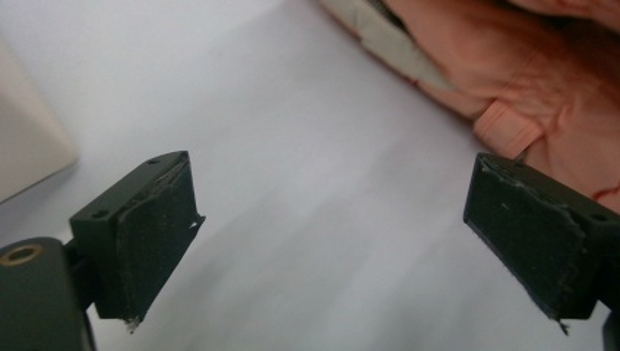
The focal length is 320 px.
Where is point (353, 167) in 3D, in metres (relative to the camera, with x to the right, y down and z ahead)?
(0.019, -0.004, 0.143)

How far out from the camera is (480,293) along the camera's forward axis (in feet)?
0.406

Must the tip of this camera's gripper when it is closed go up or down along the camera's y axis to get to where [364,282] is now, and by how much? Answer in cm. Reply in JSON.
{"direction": "down", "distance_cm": 3.4}

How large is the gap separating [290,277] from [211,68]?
110 mm

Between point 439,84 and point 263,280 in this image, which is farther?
point 439,84

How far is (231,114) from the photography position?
149mm

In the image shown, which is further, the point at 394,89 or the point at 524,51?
the point at 394,89

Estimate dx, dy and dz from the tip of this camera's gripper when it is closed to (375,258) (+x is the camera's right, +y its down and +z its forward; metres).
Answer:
(0.016, 0.025, 0.013)

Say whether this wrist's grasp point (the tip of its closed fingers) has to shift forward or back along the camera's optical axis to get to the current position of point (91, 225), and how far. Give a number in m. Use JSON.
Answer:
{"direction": "back", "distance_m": 0.054}

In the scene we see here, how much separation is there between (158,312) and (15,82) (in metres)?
0.103

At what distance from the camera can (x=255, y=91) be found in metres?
0.156

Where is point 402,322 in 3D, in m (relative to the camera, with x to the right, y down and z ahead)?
(0.034, 0.054, 0.117)

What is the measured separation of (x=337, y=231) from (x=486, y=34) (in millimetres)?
100

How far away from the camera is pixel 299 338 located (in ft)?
0.365

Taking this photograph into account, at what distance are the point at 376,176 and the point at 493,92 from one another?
5.9 cm

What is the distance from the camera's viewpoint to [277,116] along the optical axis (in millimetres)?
151

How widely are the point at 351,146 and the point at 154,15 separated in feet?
0.429

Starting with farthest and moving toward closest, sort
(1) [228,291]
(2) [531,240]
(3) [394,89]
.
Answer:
(3) [394,89] → (1) [228,291] → (2) [531,240]

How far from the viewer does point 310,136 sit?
0.486 feet

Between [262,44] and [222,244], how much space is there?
0.355ft

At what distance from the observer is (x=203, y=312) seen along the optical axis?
11.2cm

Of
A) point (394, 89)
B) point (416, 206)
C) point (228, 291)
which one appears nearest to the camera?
point (228, 291)

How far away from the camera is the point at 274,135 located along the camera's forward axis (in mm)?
147

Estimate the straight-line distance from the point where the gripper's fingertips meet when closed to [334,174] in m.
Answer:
0.028

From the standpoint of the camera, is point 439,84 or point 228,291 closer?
point 228,291

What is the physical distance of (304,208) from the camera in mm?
132

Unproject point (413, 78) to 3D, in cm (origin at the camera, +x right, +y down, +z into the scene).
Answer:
(5.2, -4.9, 15.9)
